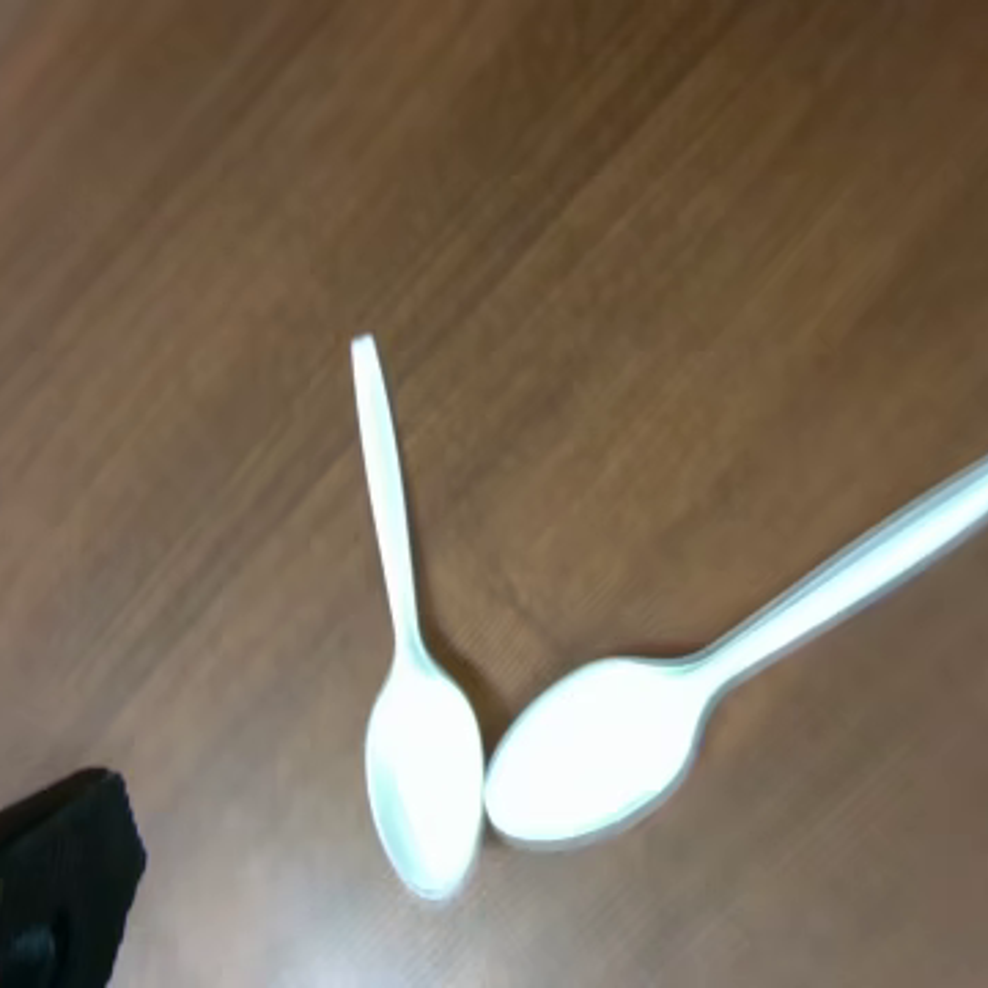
Input: If someone blew on the pale handle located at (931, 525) from the side facing away from the middle of the photo, which way would it drift in the image, left or right?
Output: left
Input: With the picture turned half a revolution, where would the gripper lie relative to the pale handle, right or left?
Output: right
